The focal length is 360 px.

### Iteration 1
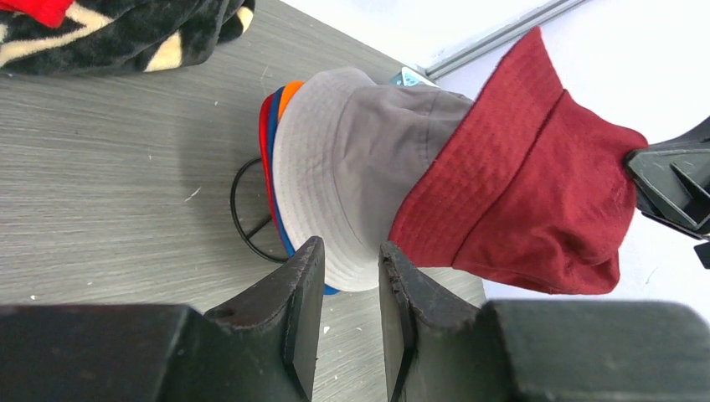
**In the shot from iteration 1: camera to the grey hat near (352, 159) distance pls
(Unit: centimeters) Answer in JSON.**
{"value_cm": 28.9}

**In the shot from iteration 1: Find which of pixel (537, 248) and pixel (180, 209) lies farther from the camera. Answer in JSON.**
{"value": "pixel (180, 209)"}


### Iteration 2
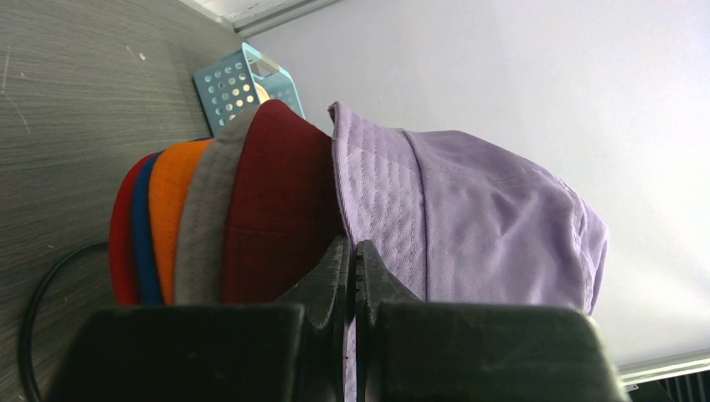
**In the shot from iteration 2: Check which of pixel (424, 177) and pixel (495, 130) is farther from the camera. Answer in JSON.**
{"value": "pixel (495, 130)"}

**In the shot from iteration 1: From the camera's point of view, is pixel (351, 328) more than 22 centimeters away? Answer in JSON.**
{"value": true}

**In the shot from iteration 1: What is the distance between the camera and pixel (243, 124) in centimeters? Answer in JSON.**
{"value_cm": 46.0}

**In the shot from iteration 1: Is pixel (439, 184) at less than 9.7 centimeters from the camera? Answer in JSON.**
{"value": false}

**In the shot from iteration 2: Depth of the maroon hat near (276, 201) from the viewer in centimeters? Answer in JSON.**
{"value_cm": 16.6}

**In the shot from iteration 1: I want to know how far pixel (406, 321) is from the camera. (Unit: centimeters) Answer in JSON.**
{"value_cm": 7.0}

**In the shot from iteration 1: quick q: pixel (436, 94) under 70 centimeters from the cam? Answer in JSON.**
{"value": true}

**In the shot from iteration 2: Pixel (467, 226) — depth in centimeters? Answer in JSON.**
{"value_cm": 18.4}

